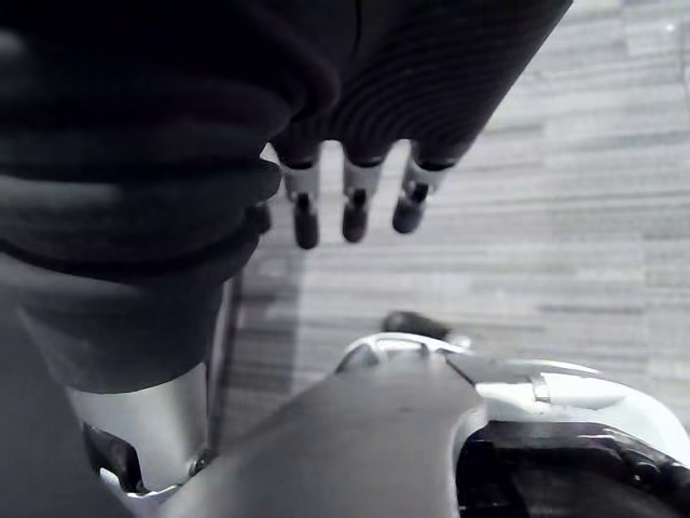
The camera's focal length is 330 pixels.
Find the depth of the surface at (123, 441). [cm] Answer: I'd say 7.9 cm.
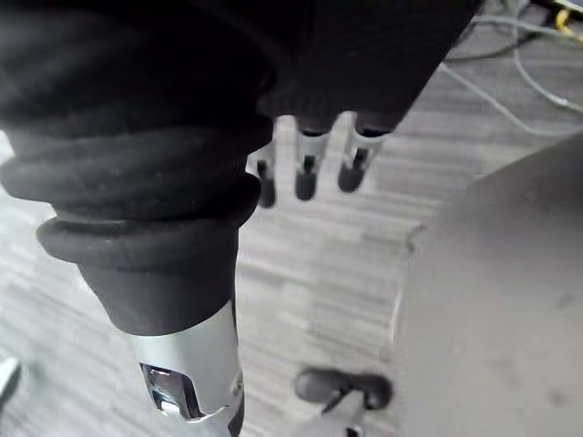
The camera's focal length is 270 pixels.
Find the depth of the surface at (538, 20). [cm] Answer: I'd say 52.5 cm.
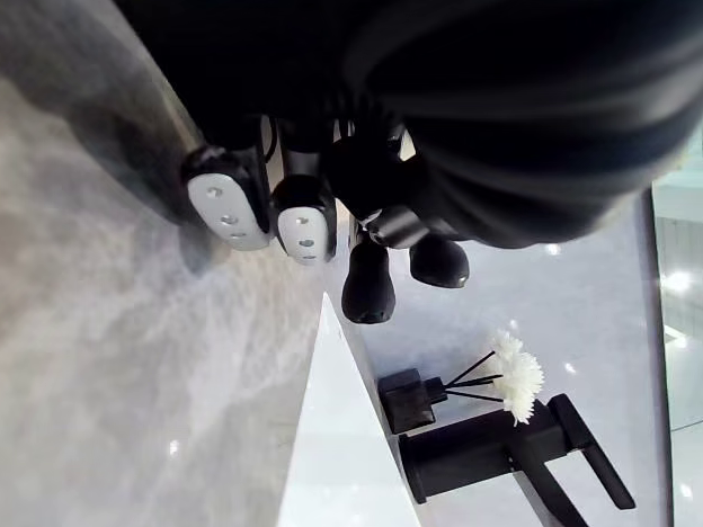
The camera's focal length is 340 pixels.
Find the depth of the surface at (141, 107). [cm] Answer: I'd say 10.0 cm.
